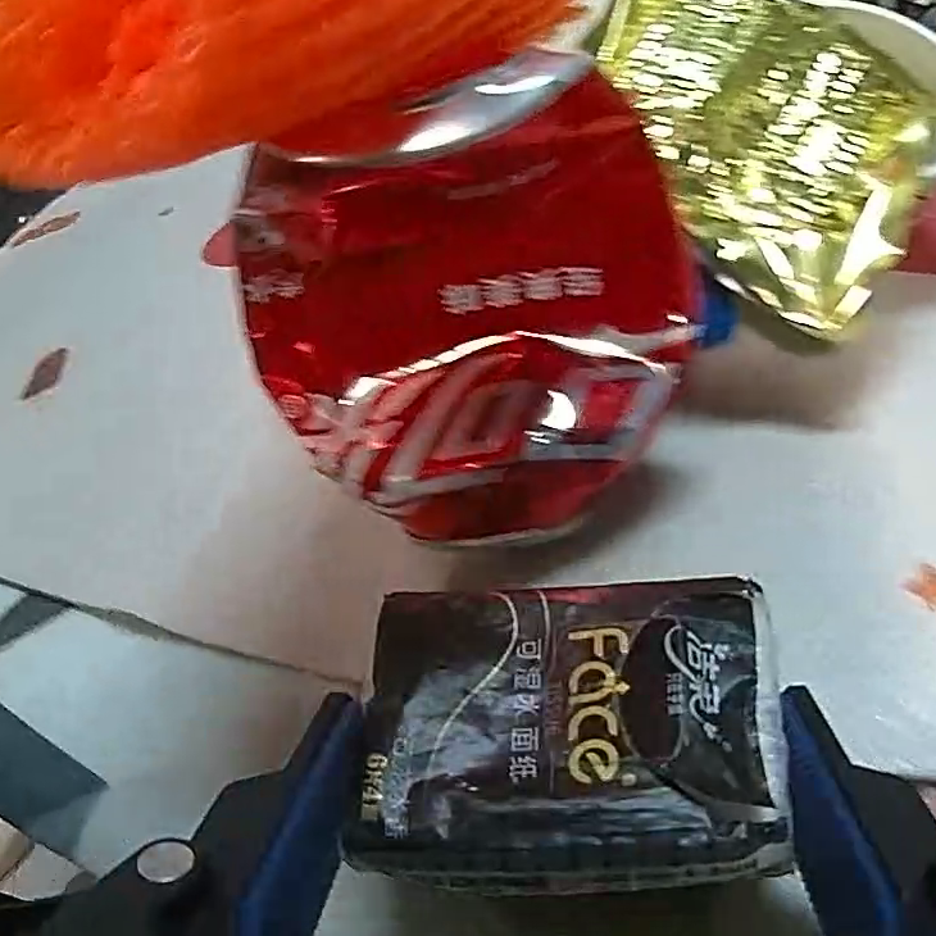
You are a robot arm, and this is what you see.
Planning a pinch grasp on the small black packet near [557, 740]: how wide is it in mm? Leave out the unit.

58

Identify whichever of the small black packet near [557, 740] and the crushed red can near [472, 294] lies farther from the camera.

crushed red can

